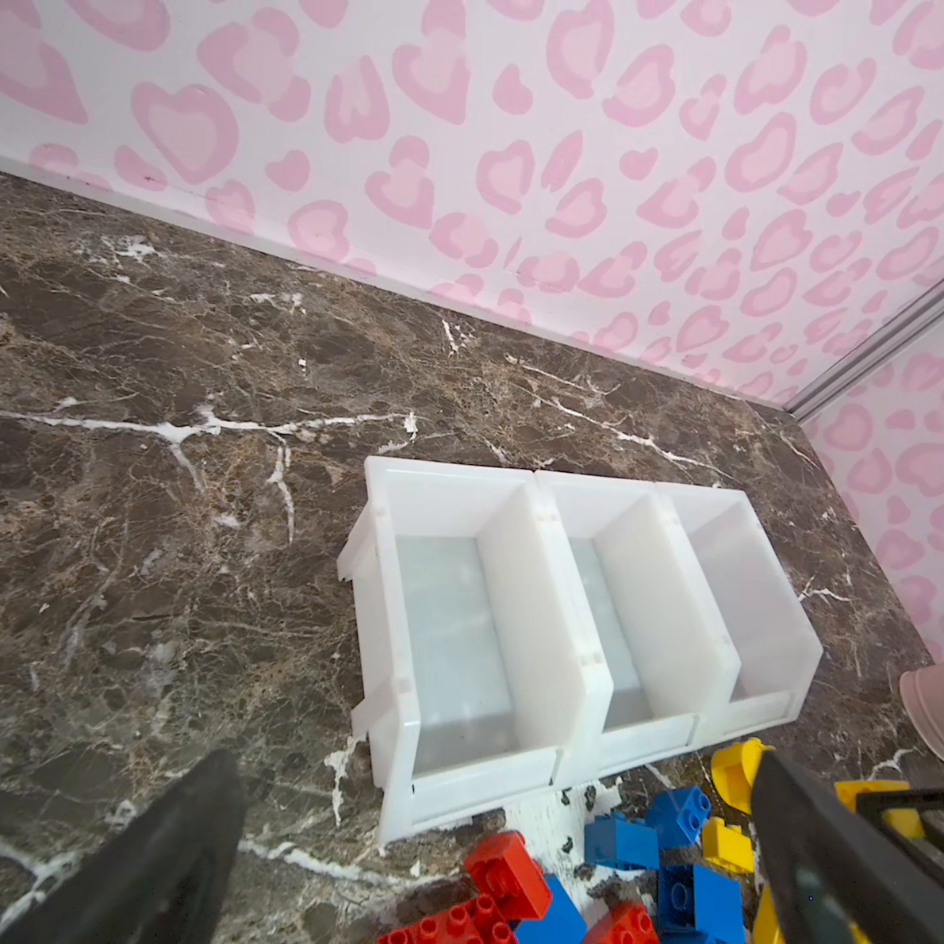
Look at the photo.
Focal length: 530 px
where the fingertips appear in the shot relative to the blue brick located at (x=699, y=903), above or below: Above.
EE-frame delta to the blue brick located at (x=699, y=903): 12.1 cm right, 26.7 cm down and 11.2 cm forward.
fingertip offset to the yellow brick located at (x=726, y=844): 16.0 cm right, 29.1 cm down and 15.7 cm forward.
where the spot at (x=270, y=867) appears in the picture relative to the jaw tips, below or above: Below.
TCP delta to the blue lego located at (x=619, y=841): 7.4 cm right, 23.6 cm down and 12.7 cm forward.
